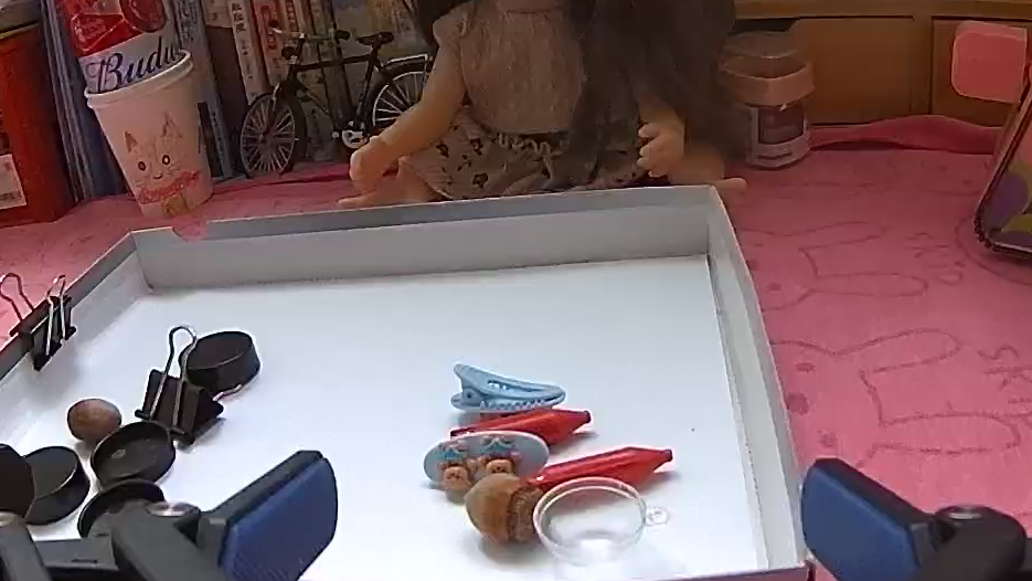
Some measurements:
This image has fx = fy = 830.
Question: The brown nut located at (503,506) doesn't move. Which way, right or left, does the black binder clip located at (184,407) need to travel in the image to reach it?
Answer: right

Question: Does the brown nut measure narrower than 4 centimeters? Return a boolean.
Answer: true

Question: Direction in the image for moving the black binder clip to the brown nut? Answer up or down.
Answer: down

